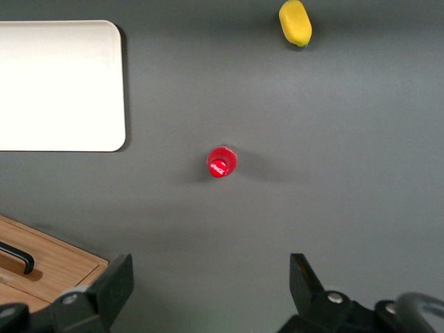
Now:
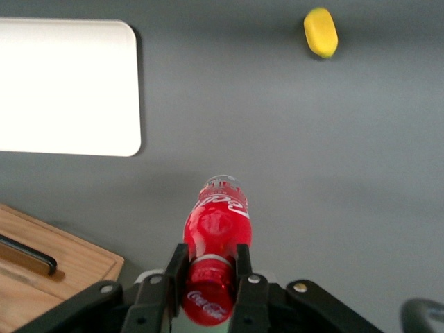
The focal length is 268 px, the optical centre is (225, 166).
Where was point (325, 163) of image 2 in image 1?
[310, 152]
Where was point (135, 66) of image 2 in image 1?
[120, 62]
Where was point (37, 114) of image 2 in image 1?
[23, 112]
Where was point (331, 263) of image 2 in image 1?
[325, 260]
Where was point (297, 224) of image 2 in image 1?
[286, 217]
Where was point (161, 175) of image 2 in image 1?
[145, 170]
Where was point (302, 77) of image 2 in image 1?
[281, 67]
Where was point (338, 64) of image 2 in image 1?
[314, 54]
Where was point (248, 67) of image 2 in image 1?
[229, 60]
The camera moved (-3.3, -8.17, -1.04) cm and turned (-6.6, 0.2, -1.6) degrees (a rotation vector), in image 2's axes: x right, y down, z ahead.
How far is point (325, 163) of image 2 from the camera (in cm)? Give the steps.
Match in image 1: (310, 152)
Lens distortion: small
Without the rotation = (310, 152) rotated by (6.6, -0.2, 1.6) degrees = (311, 123)
Disparity in y = 123 - 163 = -40 px
Pixels from centre = 123 - 166 = -43 px
Depth = (focal length * move down - pixels from centre * move ahead) / disparity = (268 * (-8.17) - (-43) * (-1.04)) / (-40) = (-2189.56 - 44.72) / (-40) = -2234.28 / (-40) = 55.9 cm
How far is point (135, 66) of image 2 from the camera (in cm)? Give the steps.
Match in image 1: (120, 62)
Lens distortion: small
Without the rotation = (120, 62) rotated by (6.6, -0.2, 1.6) degrees = (117, 21)
Disparity in y = 21 - 66 = -45 px
Pixels from centre = 21 - 166 = -145 px
Depth = (focal length * move down - pixels from centre * move ahead) / disparity = (268 * (-8.17) - (-145) * (-1.04)) / (-45) = (-2189.56 - 150.8) / (-45) = -2340.36 / (-45) = 52.0 cm
